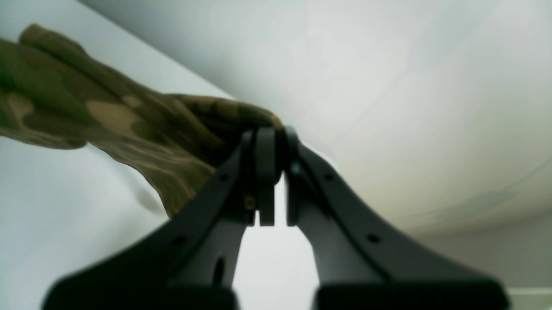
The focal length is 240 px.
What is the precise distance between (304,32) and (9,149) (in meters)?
0.491

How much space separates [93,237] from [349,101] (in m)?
0.564

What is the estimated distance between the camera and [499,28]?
43.4cm

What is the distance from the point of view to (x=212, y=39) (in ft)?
1.698

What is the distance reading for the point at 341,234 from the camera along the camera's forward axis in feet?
0.202

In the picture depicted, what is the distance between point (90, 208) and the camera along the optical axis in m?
0.302

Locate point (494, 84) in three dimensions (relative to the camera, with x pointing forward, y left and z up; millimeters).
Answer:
(514, -482, 156)

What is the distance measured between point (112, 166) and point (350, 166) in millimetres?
677

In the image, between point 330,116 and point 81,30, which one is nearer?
point 81,30

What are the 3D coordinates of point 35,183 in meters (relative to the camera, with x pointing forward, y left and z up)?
(0.278, 0.288, -0.033)

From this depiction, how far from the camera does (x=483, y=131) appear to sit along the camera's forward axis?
2.009 ft

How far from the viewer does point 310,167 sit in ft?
0.288

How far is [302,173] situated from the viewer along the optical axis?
8.9 centimetres

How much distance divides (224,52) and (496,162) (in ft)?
2.721

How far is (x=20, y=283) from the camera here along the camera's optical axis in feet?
0.778

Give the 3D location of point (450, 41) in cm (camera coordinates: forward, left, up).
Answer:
(45.8, -34.1, 22.3)

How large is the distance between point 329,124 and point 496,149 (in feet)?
1.549

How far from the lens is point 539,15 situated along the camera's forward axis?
0.413m

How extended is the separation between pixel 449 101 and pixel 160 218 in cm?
65.6

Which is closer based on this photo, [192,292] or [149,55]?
[192,292]

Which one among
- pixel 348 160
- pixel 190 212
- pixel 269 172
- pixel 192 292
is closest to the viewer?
pixel 192 292

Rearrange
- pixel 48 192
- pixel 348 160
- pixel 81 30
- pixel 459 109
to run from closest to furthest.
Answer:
1. pixel 48 192
2. pixel 81 30
3. pixel 459 109
4. pixel 348 160

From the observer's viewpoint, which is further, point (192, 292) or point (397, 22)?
point (397, 22)
